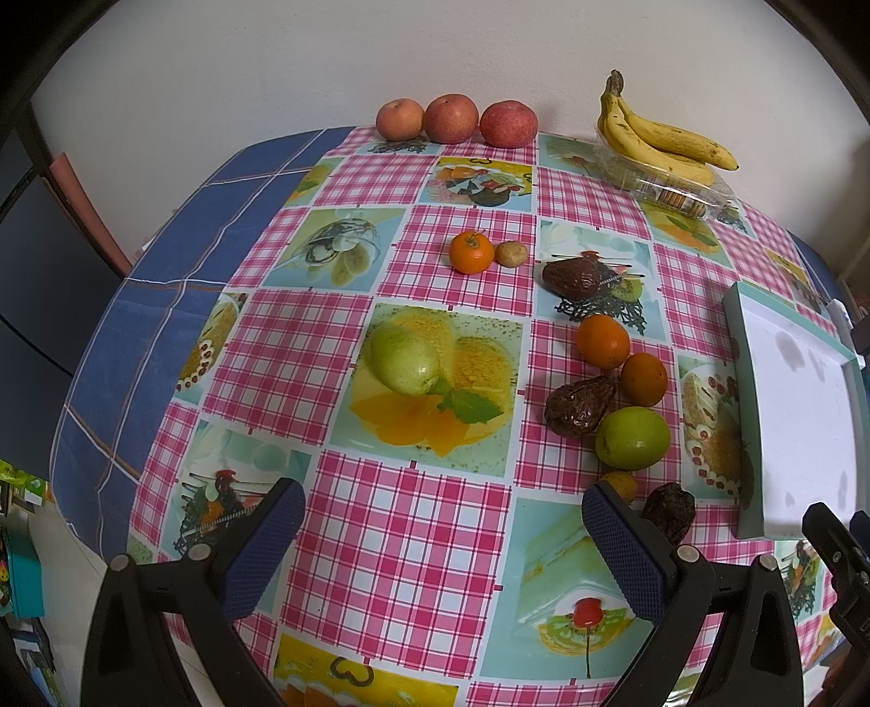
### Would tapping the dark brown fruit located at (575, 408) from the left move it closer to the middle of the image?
no

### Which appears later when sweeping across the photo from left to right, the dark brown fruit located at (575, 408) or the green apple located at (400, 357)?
the dark brown fruit

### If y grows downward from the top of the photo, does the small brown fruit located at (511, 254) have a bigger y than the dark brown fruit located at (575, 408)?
no

